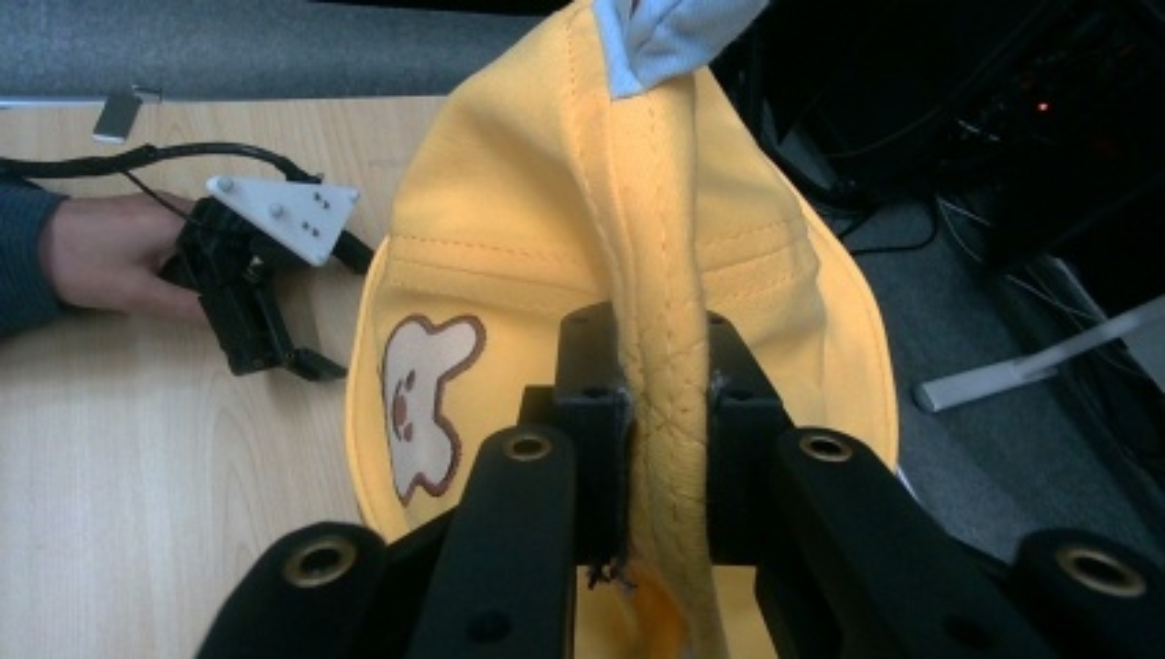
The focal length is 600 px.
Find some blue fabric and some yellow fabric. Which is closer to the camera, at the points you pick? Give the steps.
Blue fabric: at (31, 308), depth ~ 34.2 cm
Yellow fabric: at (592, 157), depth ~ 8.8 cm
Depths: 8.8 < 34.2
Closer: yellow fabric
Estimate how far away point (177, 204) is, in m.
0.363
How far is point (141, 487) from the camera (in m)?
0.354
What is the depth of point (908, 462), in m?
1.320
